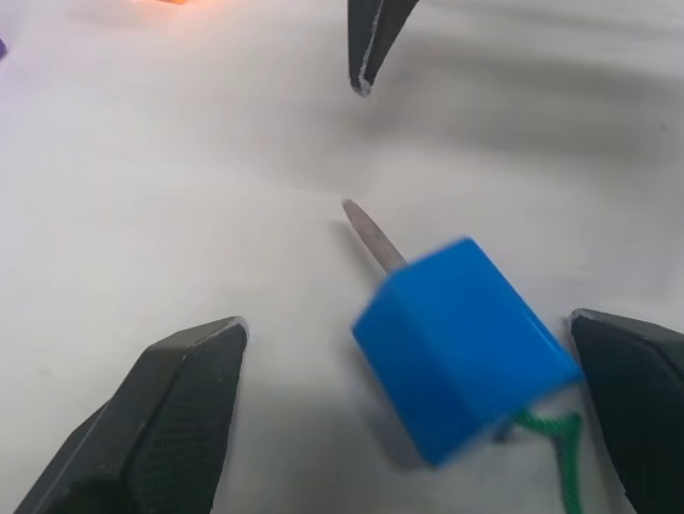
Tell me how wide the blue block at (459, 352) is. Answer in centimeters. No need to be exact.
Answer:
Approximately 3 centimeters.
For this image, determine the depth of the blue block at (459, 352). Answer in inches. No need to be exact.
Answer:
Approximately 3 inches.
